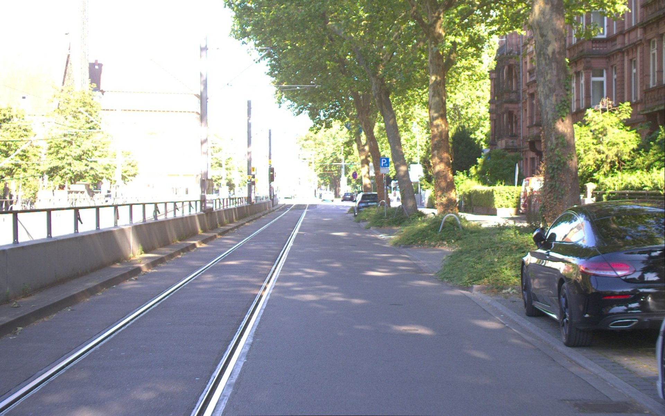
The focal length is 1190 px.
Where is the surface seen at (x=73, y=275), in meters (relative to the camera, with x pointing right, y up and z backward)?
(-3.85, -1.07, -17.81)

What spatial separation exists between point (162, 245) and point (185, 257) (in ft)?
2.45

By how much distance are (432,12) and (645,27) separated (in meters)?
22.3

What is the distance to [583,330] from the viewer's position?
11374 millimetres

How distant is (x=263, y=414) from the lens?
818 centimetres

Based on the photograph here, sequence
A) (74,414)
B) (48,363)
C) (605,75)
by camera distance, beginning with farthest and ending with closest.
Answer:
(605,75) > (48,363) > (74,414)

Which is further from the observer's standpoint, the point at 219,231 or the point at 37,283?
the point at 219,231

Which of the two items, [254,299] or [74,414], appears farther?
[254,299]

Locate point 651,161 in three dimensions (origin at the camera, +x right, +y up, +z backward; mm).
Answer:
(11015, 1431, -40708)

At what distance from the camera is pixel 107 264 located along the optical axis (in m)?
20.7

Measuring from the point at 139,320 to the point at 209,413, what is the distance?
236 inches

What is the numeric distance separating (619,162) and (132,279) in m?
27.6

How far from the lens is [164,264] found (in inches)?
945

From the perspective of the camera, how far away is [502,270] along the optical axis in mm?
17919

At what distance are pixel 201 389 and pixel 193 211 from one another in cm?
2657

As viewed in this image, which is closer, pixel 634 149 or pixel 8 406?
pixel 8 406

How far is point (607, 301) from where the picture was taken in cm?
1082

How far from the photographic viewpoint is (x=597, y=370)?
10462mm

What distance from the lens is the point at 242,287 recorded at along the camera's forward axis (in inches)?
738

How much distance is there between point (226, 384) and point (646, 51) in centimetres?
5233

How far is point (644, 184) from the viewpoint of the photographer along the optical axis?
37.5 metres

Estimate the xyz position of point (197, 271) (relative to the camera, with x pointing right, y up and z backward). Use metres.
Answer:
(-2.52, -1.27, -22.51)

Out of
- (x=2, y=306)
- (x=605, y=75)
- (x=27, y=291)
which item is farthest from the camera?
(x=605, y=75)
